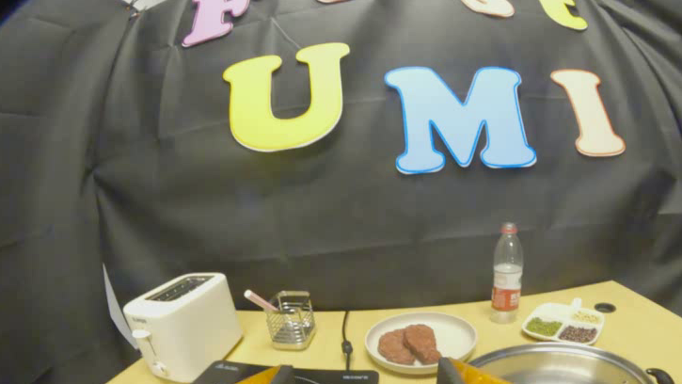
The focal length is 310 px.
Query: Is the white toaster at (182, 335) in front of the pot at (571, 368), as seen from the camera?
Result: no
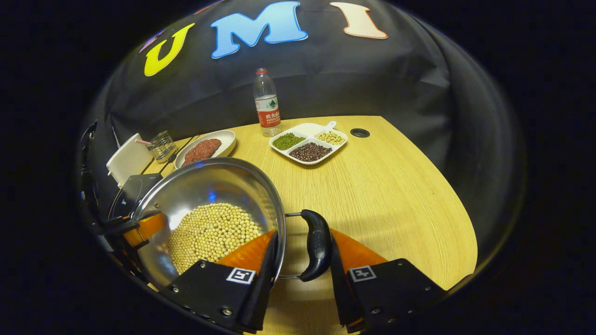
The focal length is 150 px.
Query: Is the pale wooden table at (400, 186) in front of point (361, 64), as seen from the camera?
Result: yes
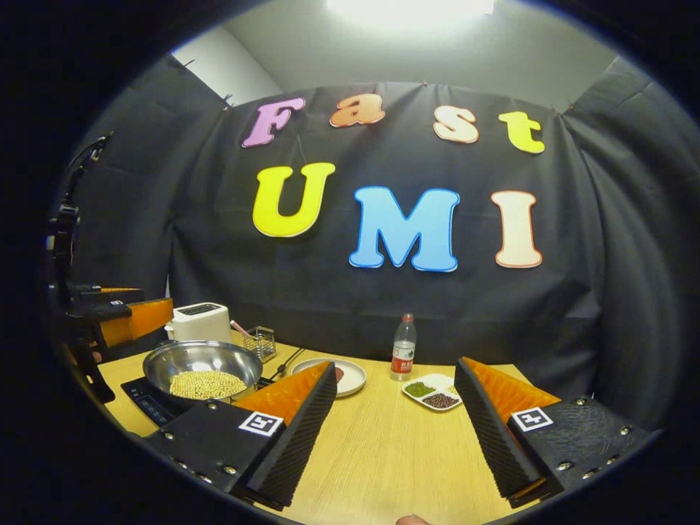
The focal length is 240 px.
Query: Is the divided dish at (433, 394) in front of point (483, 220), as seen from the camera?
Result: yes
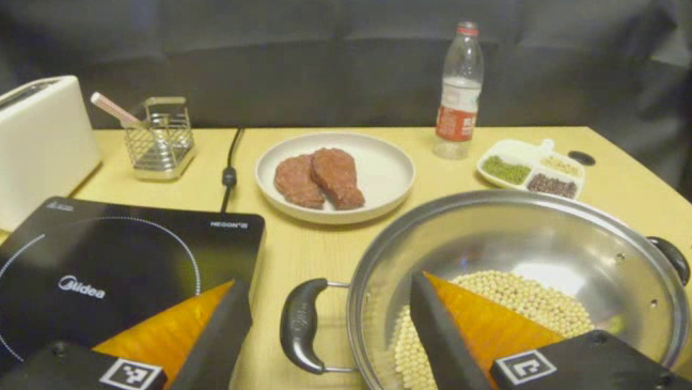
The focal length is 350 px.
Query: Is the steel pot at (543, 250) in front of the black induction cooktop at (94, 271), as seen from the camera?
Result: no
